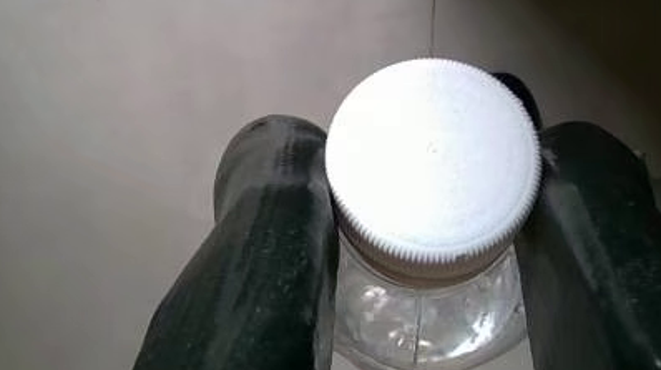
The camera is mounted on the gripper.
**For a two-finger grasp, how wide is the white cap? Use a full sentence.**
From the image, the width of the white cap is estimated at 26 millimetres.

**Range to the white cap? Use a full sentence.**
From where the picture was taken, the white cap is about 84 millimetres away.

